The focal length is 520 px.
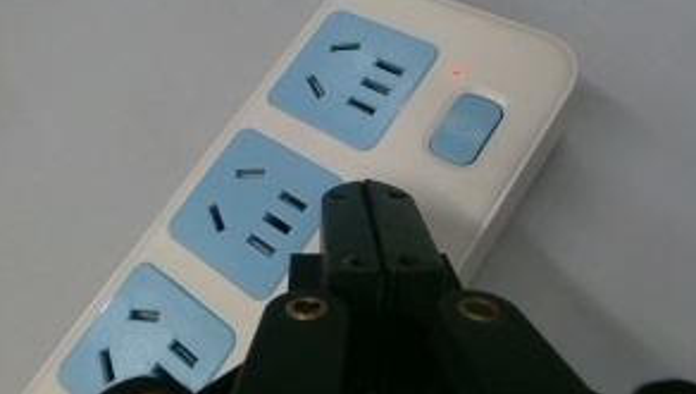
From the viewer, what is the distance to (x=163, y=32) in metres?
0.197

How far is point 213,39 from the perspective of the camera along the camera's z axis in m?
0.189

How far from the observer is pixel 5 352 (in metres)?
0.157

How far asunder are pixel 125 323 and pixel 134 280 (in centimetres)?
1.0

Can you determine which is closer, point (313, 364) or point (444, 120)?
point (313, 364)

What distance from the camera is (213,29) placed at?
191mm

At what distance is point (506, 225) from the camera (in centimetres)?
14.0

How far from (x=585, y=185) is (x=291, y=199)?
7.7cm

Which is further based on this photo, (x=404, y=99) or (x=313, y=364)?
(x=404, y=99)

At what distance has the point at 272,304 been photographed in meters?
0.070

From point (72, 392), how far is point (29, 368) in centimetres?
5.1

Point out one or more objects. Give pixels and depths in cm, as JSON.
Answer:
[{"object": "blue switch", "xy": [465, 127], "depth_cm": 12.1}, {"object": "tiny red light", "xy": [456, 72], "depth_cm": 12.7}]

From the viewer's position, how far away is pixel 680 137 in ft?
0.455

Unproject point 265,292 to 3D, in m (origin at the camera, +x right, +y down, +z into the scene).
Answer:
(-0.018, 0.021, 0.115)

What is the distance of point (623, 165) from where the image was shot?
139 mm

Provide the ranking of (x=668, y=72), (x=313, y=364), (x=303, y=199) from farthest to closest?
(x=668, y=72)
(x=303, y=199)
(x=313, y=364)

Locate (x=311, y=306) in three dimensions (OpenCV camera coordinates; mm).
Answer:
(-5, 15, 70)

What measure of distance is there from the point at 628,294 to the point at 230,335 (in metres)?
0.093
